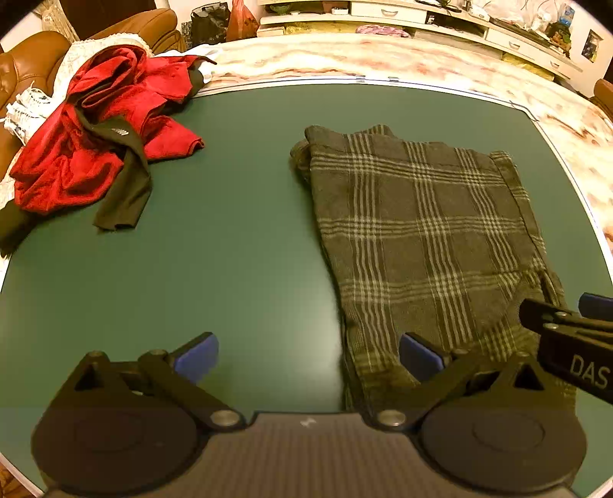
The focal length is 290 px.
Give the pixel coordinates of the grey plaid garment. Answer "NOT_FOUND" if you can't see it.
(x=421, y=230)

How far apart are the surface at (x=518, y=278) and the surface at (x=440, y=379) in real space, point to point (centimeters)?
16.8 cm

